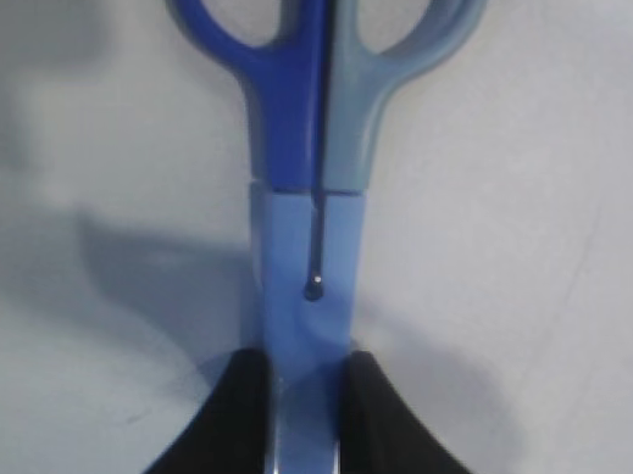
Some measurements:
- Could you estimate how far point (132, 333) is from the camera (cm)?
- approx. 11.2 centimeters
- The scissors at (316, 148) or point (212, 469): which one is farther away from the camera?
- the scissors at (316, 148)
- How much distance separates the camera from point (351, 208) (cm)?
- approx. 10.7 centimeters
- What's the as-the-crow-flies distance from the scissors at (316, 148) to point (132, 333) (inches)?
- approx. 1.9 inches
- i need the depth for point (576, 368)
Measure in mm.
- approx. 126 millimeters
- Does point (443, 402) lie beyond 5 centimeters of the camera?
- yes
